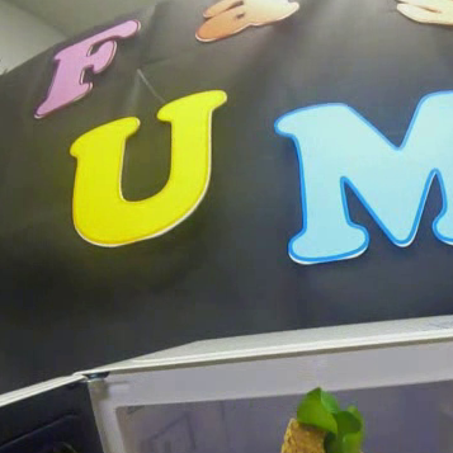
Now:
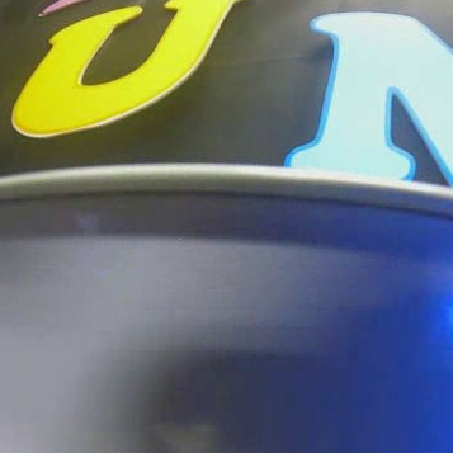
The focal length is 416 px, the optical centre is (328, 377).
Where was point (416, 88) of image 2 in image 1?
[358, 172]
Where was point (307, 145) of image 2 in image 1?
[299, 234]
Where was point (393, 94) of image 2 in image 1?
[344, 181]
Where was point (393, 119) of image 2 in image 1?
[348, 202]
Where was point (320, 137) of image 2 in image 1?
[306, 227]
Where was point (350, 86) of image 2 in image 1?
[315, 181]
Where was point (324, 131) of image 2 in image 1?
[307, 221]
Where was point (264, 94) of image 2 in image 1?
[260, 198]
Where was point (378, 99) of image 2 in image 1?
[335, 188]
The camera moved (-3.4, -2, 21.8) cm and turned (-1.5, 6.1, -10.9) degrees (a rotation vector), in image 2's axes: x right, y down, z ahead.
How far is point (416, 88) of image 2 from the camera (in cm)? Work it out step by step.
In image 1: (358, 172)
Lens distortion: too large to triangulate
Depth ~ 28.7 cm
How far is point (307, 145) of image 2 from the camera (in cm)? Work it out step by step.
In image 1: (299, 234)
Lens distortion: too large to triangulate
Depth ~ 30.5 cm
